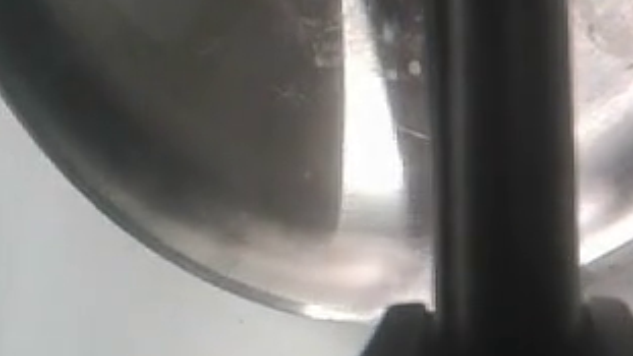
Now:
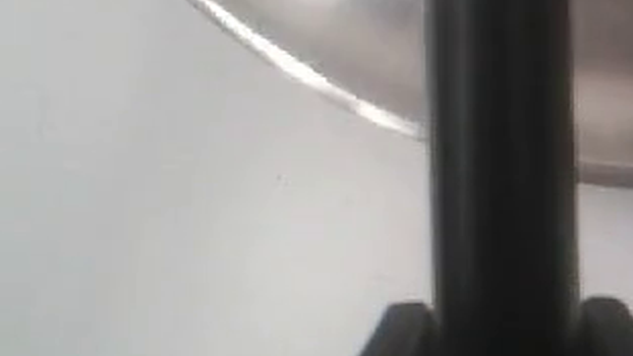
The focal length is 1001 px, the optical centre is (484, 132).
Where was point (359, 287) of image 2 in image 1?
[170, 332]
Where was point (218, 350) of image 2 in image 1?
out of view
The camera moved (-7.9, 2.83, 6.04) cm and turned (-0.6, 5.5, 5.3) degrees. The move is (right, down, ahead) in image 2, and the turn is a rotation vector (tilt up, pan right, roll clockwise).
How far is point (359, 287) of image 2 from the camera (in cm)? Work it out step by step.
Same point in image 1: (170, 332)
Lens distortion: small
With the camera's turn undone = (170, 332) rotated by (0.6, -5.5, -5.3) degrees = (82, 361)
Shift in x = 82 − 359 = -277 px
Pixels from centre = 82 − 484 = -402 px
Depth = (focal length × move right − pixels from centre × move ahead) ÷ shift = (1001 × (-7.9) − (-402) × 6.04) ÷ (-277) = (-7907.9 − (-2428.08)) ÷ (-277) = -5479.82 ÷ (-277) = 19.8 cm
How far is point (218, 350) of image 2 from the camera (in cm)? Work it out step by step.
Same point in image 1: out of view, so can't triangulate
Estimated depth ≈ 21.9 cm
